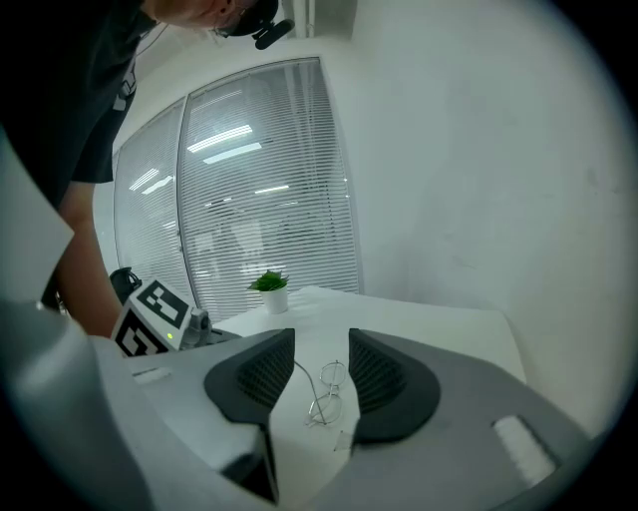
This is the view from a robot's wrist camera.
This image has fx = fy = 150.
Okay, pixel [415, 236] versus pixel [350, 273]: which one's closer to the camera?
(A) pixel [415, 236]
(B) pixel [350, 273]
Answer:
A
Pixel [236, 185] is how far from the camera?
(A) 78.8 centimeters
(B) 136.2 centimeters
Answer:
A
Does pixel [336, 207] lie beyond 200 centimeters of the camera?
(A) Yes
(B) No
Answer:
B
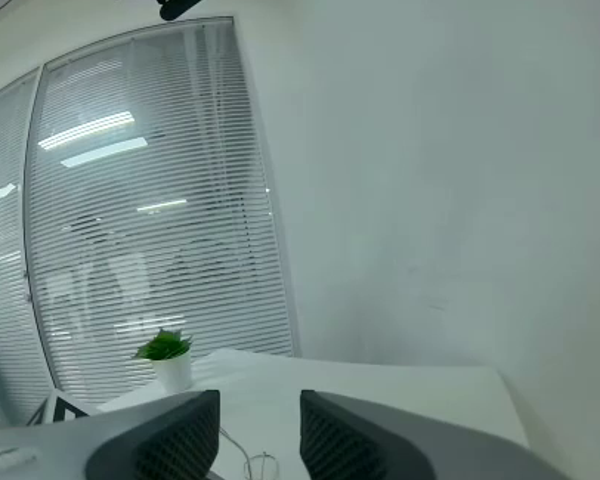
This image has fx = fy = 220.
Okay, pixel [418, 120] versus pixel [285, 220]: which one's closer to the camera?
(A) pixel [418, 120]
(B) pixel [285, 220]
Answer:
A
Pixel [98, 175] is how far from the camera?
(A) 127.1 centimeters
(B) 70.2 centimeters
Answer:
B
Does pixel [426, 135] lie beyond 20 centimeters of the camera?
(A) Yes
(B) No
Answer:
A
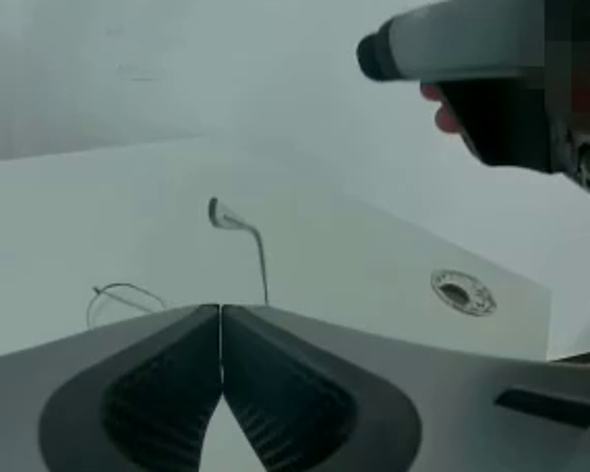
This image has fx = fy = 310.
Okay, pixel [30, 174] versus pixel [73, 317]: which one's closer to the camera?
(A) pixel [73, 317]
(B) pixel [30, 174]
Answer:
A
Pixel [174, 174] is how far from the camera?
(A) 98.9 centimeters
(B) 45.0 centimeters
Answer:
B
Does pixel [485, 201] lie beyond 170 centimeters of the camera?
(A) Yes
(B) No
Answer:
B
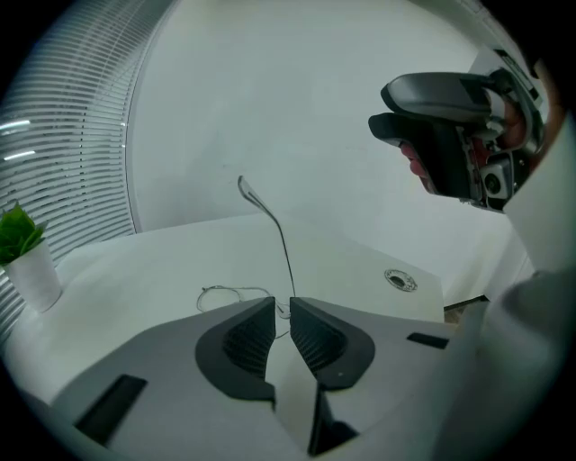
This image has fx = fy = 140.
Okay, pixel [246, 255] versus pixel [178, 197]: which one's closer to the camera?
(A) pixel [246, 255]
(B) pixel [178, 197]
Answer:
A
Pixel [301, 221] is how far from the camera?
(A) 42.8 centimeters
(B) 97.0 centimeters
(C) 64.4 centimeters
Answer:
C
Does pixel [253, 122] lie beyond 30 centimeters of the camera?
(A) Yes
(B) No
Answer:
A
